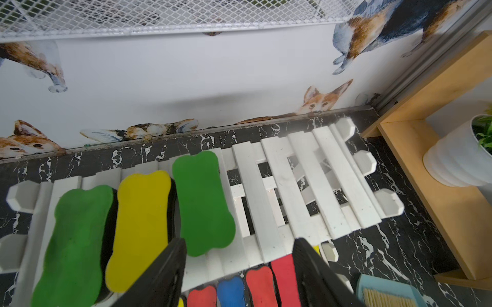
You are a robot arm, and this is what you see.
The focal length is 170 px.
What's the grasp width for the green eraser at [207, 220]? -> Somewhere near 3.3 centimeters.
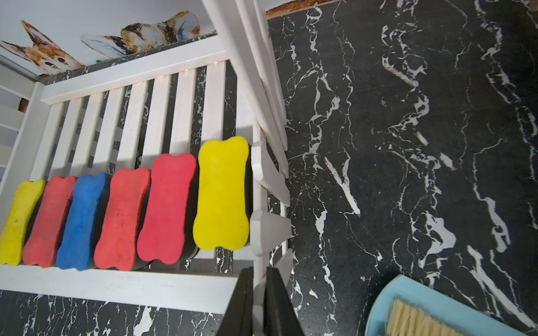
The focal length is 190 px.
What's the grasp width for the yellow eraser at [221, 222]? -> Somewhere near 3.3 centimeters.
